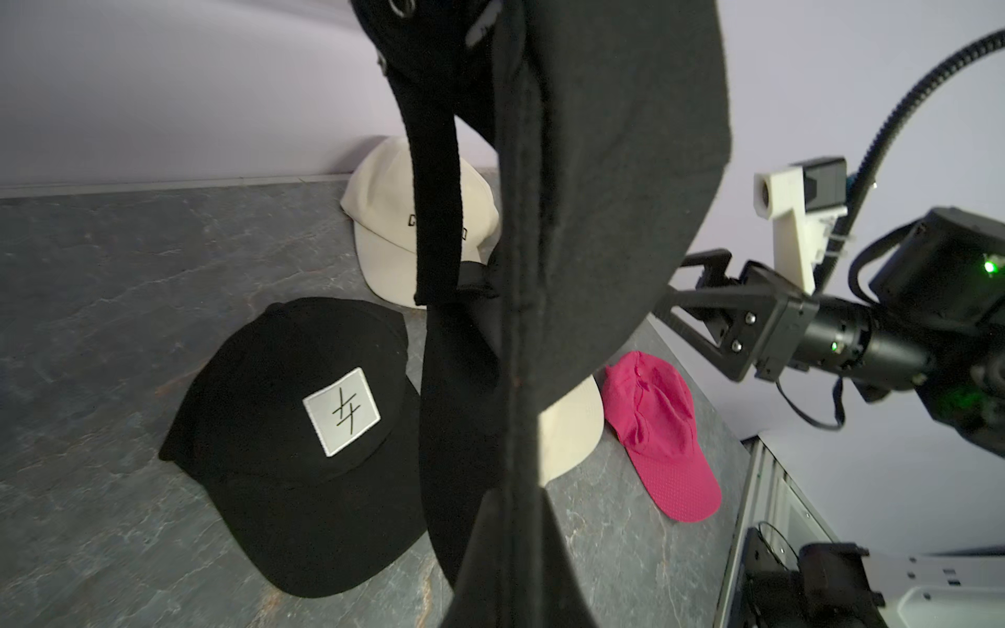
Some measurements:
> If every pixel's x is replaced by image width minus x, does the pink cap at (647,395) then sit to the right or left of the black baseball cap at (312,489)?
Left
> If the pink cap at (647,395) were pushed straight away from the black baseball cap at (312,489), which way would it move from the camera's view, right or left?
Right
> If this were one lens of a stereo pair, which would show the larger disparity between left and right images: the pink cap at (647,395) or the black baseball cap at (312,489)?
The black baseball cap
